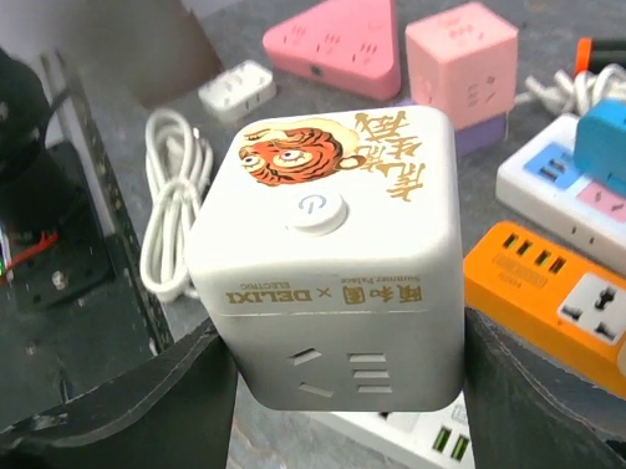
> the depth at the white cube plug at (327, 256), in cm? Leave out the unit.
10.1
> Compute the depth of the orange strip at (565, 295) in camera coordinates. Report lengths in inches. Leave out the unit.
11.7
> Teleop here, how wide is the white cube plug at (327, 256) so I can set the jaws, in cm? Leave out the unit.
5.3
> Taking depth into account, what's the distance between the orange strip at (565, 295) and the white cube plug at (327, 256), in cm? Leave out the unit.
23.2
